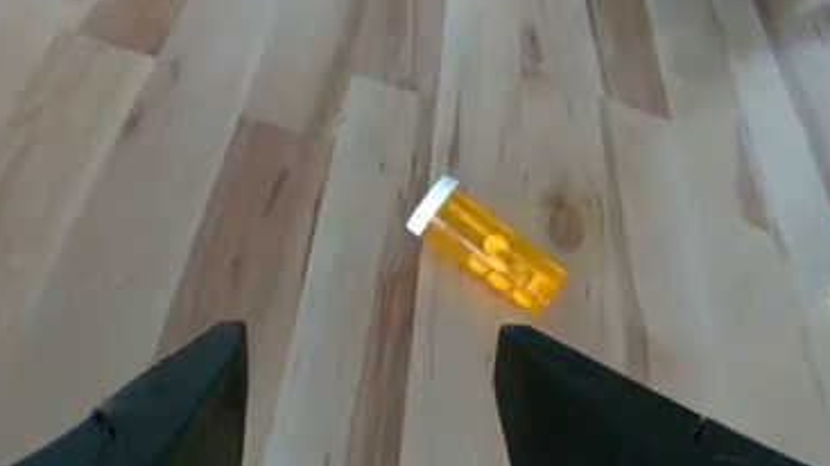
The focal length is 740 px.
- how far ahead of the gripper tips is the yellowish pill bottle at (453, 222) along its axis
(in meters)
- Along the tool axis, the yellowish pill bottle at (453, 222) sits beyond the tool tip by 0.186 m.
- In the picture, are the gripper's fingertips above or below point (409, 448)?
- In the picture, the gripper's fingertips are above point (409, 448).
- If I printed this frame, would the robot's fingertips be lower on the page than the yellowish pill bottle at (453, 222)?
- Yes.
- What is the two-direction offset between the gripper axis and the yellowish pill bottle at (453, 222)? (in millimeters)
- Aligning the claw with the yellowish pill bottle at (453, 222) in gripper coordinates takes 44 mm right and 43 mm down.
